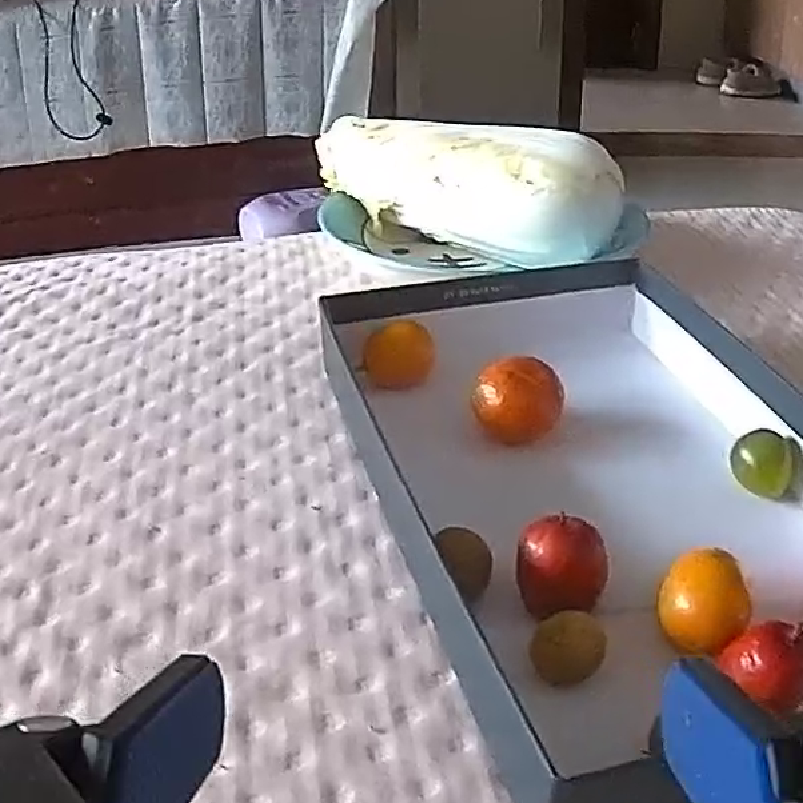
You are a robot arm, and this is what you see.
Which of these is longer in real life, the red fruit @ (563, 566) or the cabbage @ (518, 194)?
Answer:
The cabbage
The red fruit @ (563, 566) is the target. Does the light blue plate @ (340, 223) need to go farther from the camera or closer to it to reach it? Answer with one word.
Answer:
Closer
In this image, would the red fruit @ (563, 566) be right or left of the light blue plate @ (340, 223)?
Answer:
Right
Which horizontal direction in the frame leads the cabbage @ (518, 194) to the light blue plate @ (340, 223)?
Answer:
Left
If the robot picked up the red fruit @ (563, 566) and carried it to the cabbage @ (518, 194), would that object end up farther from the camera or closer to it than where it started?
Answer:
Farther
